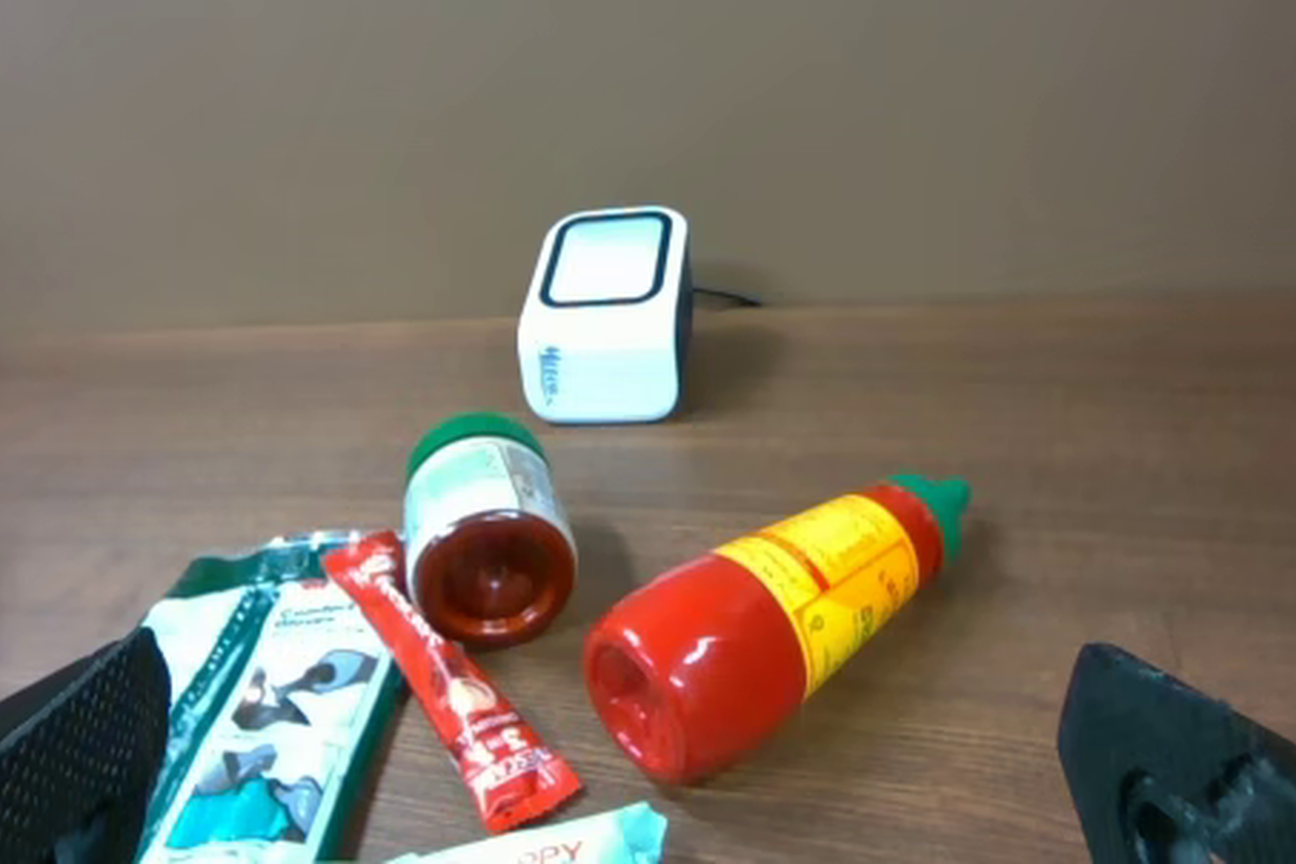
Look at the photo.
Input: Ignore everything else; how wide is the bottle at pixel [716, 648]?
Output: To fit around the bottle at pixel [716, 648], the fingers should spread 2.0 inches.
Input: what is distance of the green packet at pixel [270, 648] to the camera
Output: The distance from the camera to the green packet at pixel [270, 648] is 14.4 inches.
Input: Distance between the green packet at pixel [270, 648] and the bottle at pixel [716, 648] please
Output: The vector from the green packet at pixel [270, 648] to the bottle at pixel [716, 648] has a length of 7.6 inches.
